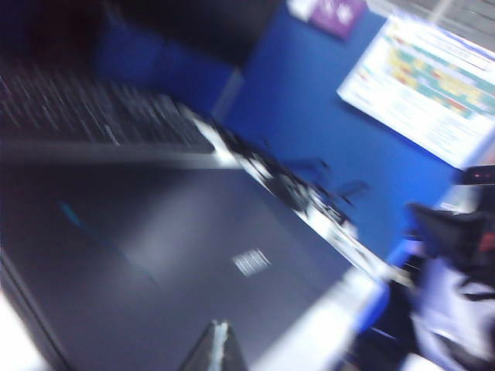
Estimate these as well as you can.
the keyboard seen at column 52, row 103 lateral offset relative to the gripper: left by 20.7 centimetres
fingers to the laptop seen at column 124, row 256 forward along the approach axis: 13.3 centimetres
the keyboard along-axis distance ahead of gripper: 30.3 centimetres
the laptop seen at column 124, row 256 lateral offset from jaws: left by 8.5 centimetres
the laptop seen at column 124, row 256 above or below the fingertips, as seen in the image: above
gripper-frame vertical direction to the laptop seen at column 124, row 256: down
